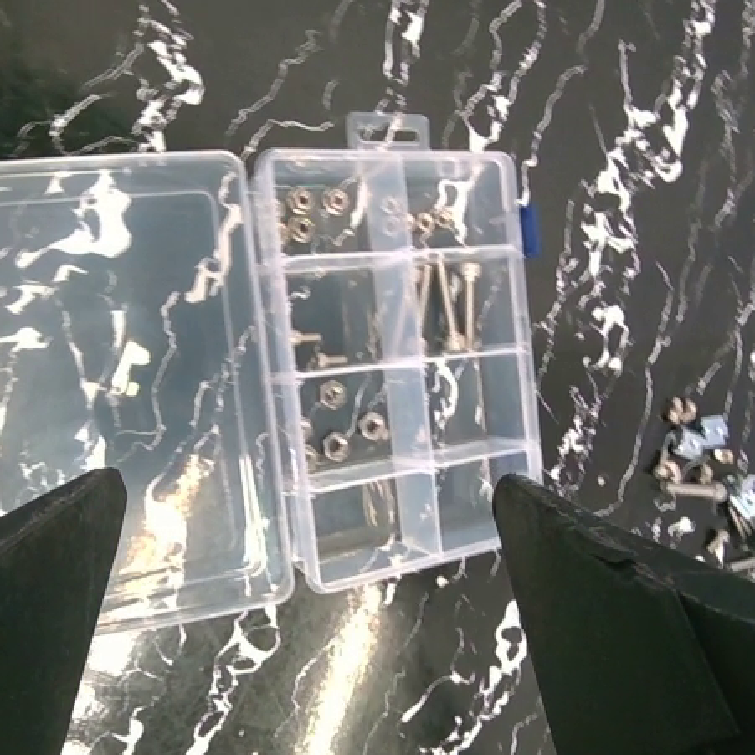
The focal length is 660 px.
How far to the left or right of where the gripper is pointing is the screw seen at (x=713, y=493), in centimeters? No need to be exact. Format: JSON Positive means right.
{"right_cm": 27}

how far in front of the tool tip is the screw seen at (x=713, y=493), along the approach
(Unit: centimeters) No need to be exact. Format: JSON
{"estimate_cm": 16}

